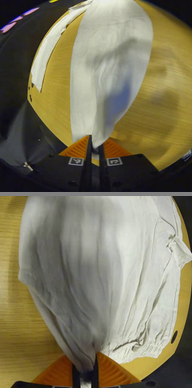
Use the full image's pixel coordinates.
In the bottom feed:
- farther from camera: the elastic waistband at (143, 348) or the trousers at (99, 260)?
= elastic waistband
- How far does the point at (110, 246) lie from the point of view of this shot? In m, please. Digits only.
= 0.148
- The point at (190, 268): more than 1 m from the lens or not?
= No.
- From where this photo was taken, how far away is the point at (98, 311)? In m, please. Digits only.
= 0.138
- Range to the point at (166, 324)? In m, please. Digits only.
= 0.239
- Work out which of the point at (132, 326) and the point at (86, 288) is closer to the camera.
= point at (86, 288)
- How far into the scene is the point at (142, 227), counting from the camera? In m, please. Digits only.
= 0.184
